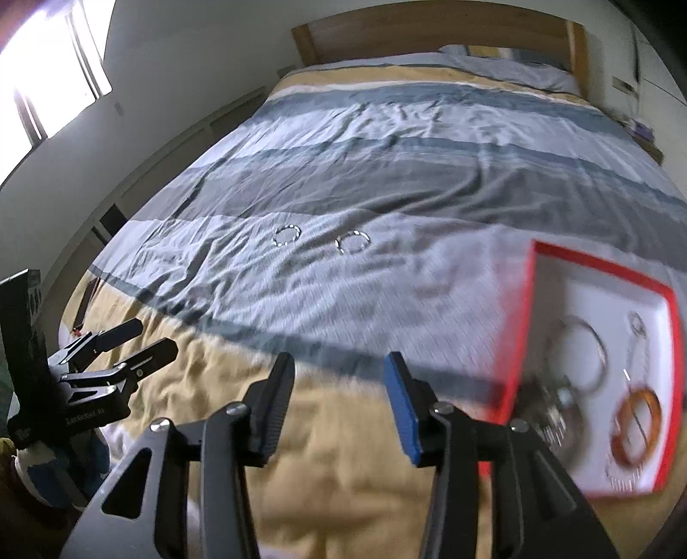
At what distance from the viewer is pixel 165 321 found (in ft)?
0.997

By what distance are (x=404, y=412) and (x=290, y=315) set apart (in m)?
0.192

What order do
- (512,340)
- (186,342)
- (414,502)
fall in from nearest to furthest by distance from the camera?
1. (414,502)
2. (512,340)
3. (186,342)

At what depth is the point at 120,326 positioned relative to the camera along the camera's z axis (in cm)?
19.0

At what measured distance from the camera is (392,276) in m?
0.258

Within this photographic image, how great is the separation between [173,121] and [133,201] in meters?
0.521

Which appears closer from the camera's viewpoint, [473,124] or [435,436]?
[435,436]

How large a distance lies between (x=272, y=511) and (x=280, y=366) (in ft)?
0.453

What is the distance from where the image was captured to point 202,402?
218 mm

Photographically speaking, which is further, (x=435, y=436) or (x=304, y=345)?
(x=304, y=345)

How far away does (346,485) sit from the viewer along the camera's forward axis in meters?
0.151

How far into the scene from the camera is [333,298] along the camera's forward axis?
25.7 cm

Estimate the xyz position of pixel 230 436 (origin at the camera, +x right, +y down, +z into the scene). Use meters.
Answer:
(-0.031, 0.042, 0.062)

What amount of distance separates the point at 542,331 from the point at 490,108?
691 millimetres

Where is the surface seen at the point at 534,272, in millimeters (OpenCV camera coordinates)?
(193, -16, 210)

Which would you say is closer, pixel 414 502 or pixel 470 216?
pixel 414 502

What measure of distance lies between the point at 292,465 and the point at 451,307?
0.187m

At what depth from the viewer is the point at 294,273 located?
0.293 metres

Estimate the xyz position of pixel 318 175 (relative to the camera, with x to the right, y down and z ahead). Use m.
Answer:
(-0.037, -0.196, 0.423)

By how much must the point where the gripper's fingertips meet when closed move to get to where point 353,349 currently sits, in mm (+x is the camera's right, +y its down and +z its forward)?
(10, 15, 90)

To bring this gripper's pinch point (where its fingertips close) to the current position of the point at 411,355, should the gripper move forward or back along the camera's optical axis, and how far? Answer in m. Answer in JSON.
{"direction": "forward", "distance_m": 0.075}

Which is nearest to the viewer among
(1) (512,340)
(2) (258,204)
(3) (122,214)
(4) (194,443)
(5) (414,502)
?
(4) (194,443)

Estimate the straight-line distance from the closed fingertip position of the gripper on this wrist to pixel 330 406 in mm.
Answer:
83

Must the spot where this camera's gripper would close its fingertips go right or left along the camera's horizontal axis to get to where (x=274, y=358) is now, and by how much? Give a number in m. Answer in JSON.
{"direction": "left", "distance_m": 0.062}

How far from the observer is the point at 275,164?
1.684ft

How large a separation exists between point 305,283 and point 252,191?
279mm

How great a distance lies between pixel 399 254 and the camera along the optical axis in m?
0.272
